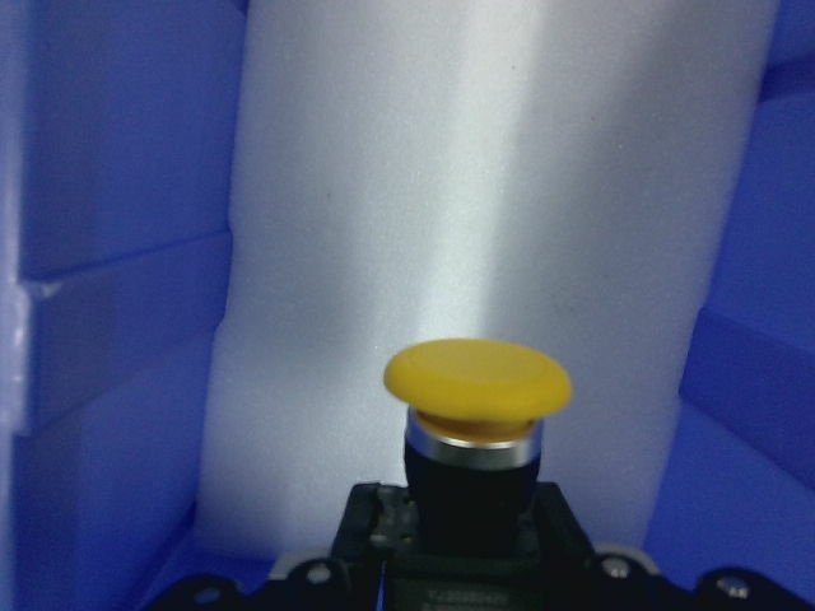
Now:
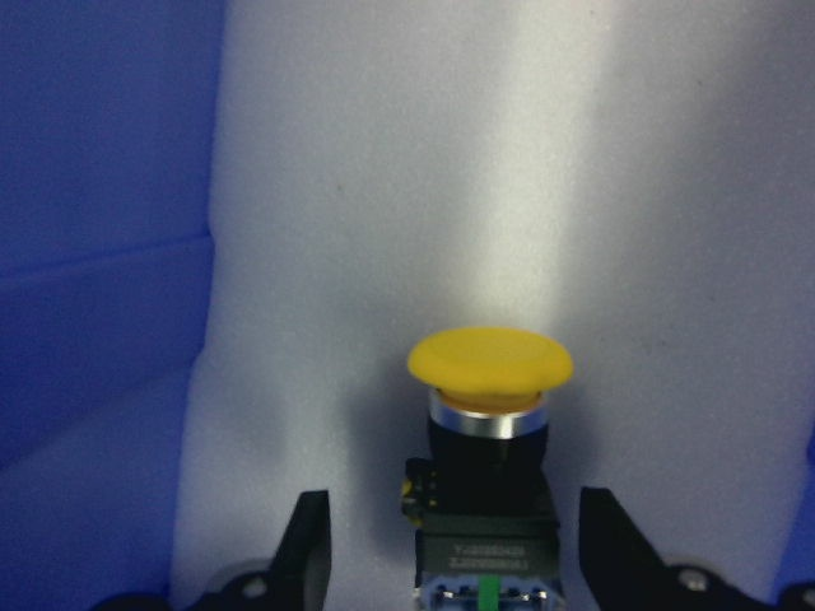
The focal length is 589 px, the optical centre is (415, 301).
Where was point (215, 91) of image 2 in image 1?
[235, 122]
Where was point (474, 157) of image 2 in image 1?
[429, 172]
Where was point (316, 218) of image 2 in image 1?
[311, 217]
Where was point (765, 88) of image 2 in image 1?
[640, 122]
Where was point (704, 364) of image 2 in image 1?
[601, 325]
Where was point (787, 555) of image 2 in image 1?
[667, 469]
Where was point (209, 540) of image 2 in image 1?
[228, 467]
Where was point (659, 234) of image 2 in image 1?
[565, 229]
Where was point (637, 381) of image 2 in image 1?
[552, 338]
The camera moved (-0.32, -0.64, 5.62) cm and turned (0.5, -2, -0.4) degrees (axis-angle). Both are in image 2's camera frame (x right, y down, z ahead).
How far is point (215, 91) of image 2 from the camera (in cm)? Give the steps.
Match in image 1: (235, 122)
Lens distortion: small
With the camera's turn undone = (235, 122) rotated by (-0.5, 2, 0.4) degrees = (259, 128)
Disparity in x = 259 − 215 = 44 px
Pixels from centre = 259 − 415 = -156 px
Depth = (focal length × move right − pixels from centre × move ahead) / disparity = (589 × (-0.32) − (-156) × 5.62) / 44 = (-188.48 − (-876.72)) / 44 = 688.24 / 44 = 15.6 cm
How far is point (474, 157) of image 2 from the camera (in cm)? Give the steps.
Match in image 1: (429, 172)
Lens distortion: small
With the camera's turn undone = (429, 172) rotated by (-0.5, 2, 0.4) degrees = (450, 177)
Disparity in x = 450 − 474 = -24 px
Pixels from centre = 450 − 415 = 35 px
Depth = (focal length × move right − pixels from centre × move ahead) / disparity = (589 × (-0.32) − 35 × 5.62) / (-24) = (-188.48 − 196.7) / (-24) = -385.18 / (-24) = 16.0 cm
